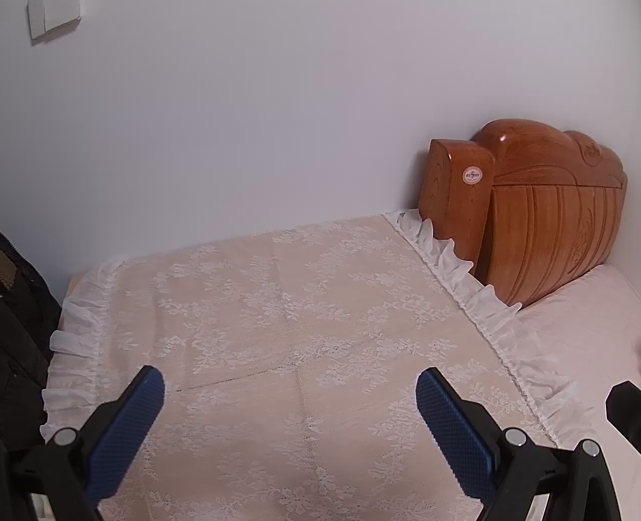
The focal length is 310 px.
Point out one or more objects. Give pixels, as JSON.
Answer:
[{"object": "pink lace cloth", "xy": [296, 343]}, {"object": "light switch", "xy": [54, 6]}]

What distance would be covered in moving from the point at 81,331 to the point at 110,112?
34.9 centimetres

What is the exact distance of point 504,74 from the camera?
1.808 feet

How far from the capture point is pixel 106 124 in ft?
1.225

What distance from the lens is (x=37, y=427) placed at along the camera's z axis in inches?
9.42

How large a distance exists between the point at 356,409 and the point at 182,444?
0.679ft

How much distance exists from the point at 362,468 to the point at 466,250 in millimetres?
525

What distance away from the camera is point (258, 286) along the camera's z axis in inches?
19.25

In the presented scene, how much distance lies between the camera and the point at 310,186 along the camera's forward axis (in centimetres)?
58.1

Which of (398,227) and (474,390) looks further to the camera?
(398,227)

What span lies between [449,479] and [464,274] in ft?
1.180

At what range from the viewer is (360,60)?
461 mm

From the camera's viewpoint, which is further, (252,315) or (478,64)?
(478,64)

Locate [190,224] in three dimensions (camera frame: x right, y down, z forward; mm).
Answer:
(-234, -69, 534)

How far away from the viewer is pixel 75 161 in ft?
1.245

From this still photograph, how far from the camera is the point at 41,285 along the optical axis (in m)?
0.327

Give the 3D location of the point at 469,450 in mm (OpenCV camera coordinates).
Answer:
(42, 50, 67)

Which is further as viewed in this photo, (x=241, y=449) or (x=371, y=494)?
(x=241, y=449)
